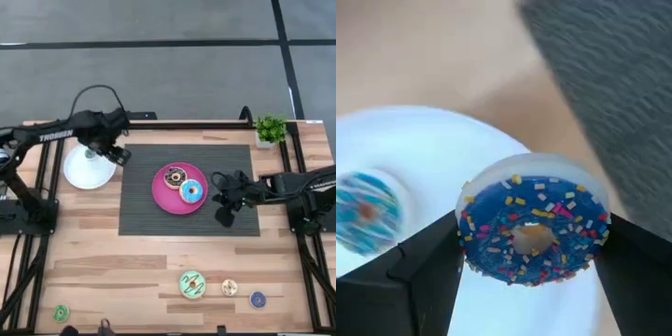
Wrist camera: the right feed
[request] How far are you from the white plate at (426, 148)? Measure from the fingertips. Answer in cm.
[reply] 7.0
[request] What is the current distance between the fingertips and the tiny dark-blue donut at (534, 231) in cm?
[reply] 2.0
